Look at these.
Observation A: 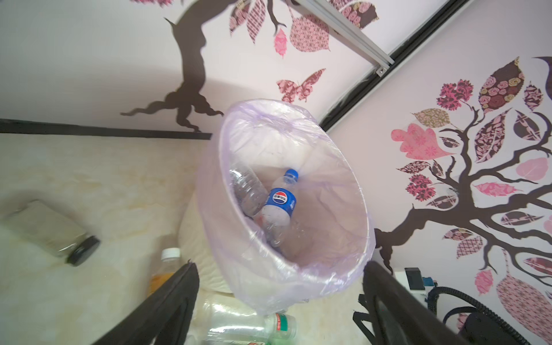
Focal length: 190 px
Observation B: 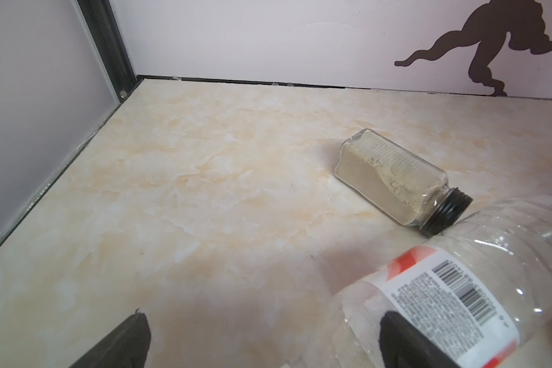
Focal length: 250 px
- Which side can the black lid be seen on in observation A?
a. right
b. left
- b
